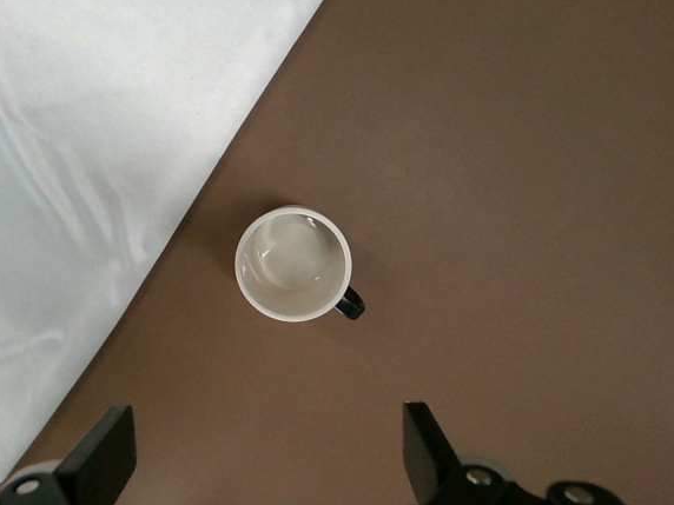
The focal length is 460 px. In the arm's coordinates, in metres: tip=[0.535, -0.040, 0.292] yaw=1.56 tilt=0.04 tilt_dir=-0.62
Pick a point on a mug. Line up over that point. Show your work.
Mug: pixel (292, 260)
Going straight down, the gripper lands at: (293, 260)
Offset right in the picture ≈ 0.000 m
Offset up in the picture ≈ 0.000 m
Picture right, in the arm's axes = (cos(yaw), sin(yaw)) = (cos(1.56), sin(1.56)) = (0.011, 1.000)
Picture up, in the arm's axes = (-sin(yaw), cos(yaw)) = (-1.000, 0.011)
Move = offset right · picture right + offset up · picture up = 0.000 · (0.011, 1.000) + 0.000 · (-1.000, 0.011) = (0.000, 0.000) m
New position = tip + move = (0.535, -0.040) + (0.000, 0.000) = (0.535, -0.040) m
Length of the move = √(0.000² + 0.000²) = 0.000 m
Lined up already (within 0.02 m)? 0.000 < 0.02, so yes
